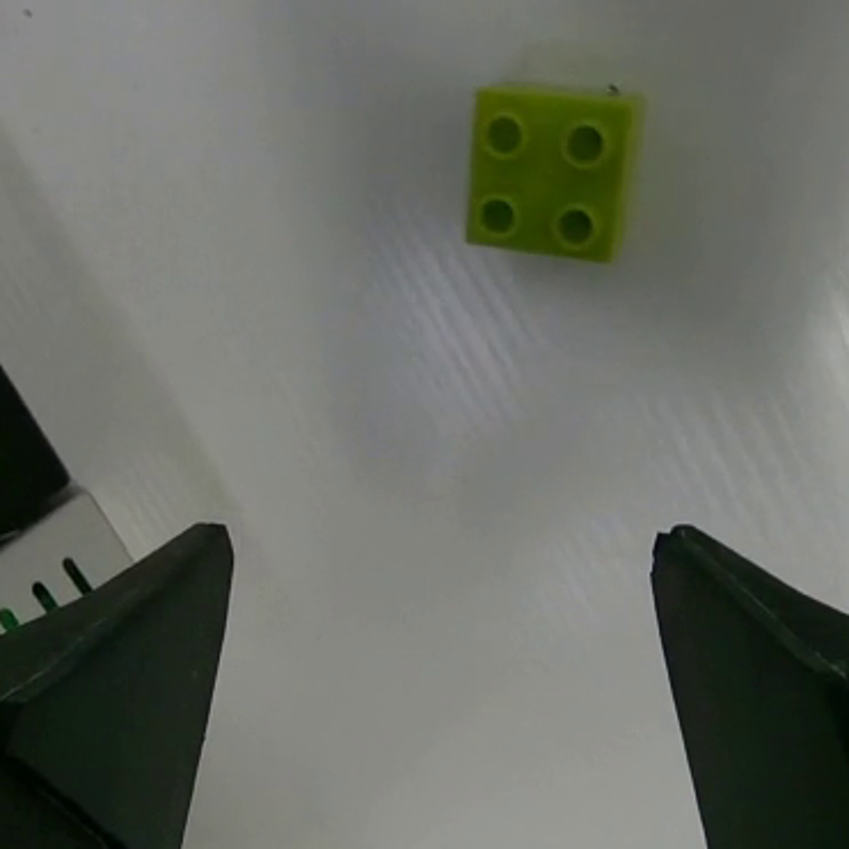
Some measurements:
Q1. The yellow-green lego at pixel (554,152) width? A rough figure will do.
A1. 0.03 m

